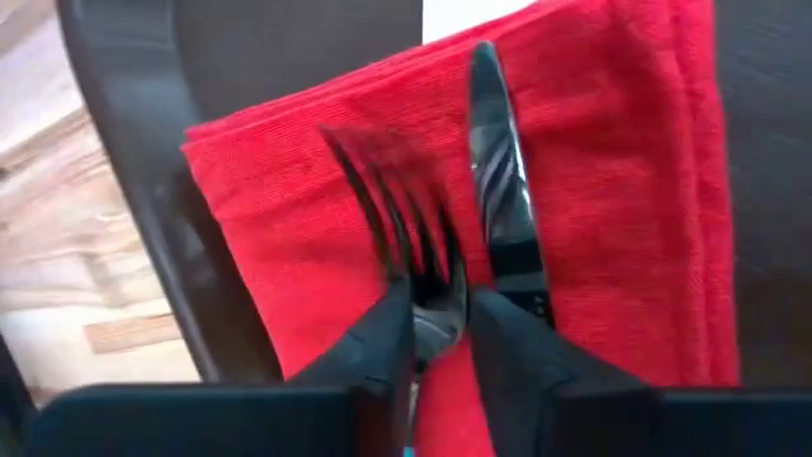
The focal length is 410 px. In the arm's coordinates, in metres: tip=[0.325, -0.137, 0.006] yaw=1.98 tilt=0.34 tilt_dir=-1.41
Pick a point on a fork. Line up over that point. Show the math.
Fork: at (438, 284)
Going straight down, the gripper lands at: (446, 303)
Gap right in the picture ≈ -0.001 m
Gap up in the picture ≈ 0.008 m
Picture right, in the arm's axes = (cos(yaw), sin(yaw)) = (cos(1.98), sin(1.98)) = (-0.398, 0.917)
Picture up, in the arm's axes = (-sin(yaw), cos(yaw)) = (-0.917, -0.398)
Move = gap right · picture right + gap up · picture up = -0.001 · (-0.398, 0.917) + 0.008 · (-0.917, -0.398) = (-0.007, -0.004) m
Goal = tip + move = (0.325, -0.137) + (-0.007, -0.004) = (0.318, -0.141) m
Distance to move = √((-0.007)² + (-0.004)²) = 0.008 m
Lined up before moving (within 0.02 m)? 0.008 < 0.02, so yes
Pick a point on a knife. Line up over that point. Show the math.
Knife: at (497, 163)
Going straight down, the gripper lands at: (446, 303)
Gap right in the picture ≈ 0.012 m
Gap up in the picture ≈ 0.038 m
Picture right, in the arm's axes = (cos(yaw), sin(yaw)) = (cos(1.98), sin(1.98)) = (-0.398, 0.917)
Picture up, in the arm's axes = (-sin(yaw), cos(yaw)) = (-0.917, -0.398)
Move = gap right · picture right + gap up · picture up = 0.012 · (-0.398, 0.917) + 0.038 · (-0.917, -0.398) = (-0.040, -0.004) m
Goal = tip + move = (0.325, -0.137) + (-0.040, -0.004) = (0.285, -0.141) m
Distance to move = √((-0.040)² + (-0.004)²) = 0.040 m
Lined up before moving (within 0.02 m)? 0.040 ≥ 0.02, so no
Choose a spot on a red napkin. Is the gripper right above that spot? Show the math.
Red napkin: at (607, 61)
Going straight down, the gripper lands at: (446, 303)
Gap right in the picture ≈ 0.031 m
Gap up in the picture ≈ 0.057 m
Picture right, in the arm's axes = (cos(yaw), sin(yaw)) = (cos(1.98), sin(1.98)) = (-0.398, 0.917)
Picture up, in the arm's axes = (-sin(yaw), cos(yaw)) = (-0.917, -0.398)
Move = gap right · picture right + gap up · picture up = 0.031 · (-0.398, 0.917) + 0.057 · (-0.917, -0.398) = (-0.065, 0.006) m
Goal = tip + move = (0.325, -0.137) + (-0.065, 0.006) = (0.260, -0.131) m
Distance to move = √((-0.065)² + 0.006²) = 0.065 m
Lined up (within 0.02 m)? 0.065 ≥ 0.02, so no
